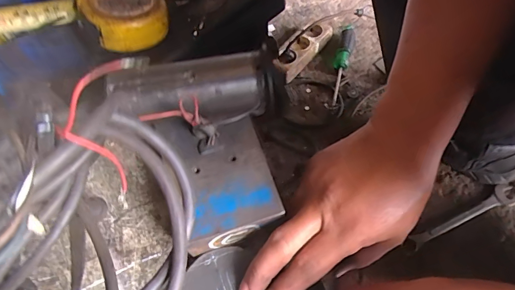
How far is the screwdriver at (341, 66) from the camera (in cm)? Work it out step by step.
Edge pixels: (353, 28), (332, 104)
True size across the line of sight ≈ 16.1 cm
Apparent size = √((353 - 332)² + (104 - 28)²) = 79 px
Focal length ≈ 380 px
Distance = focal length · true size / apparent size = 380 · 16.1 / 79 = 77.4 cm
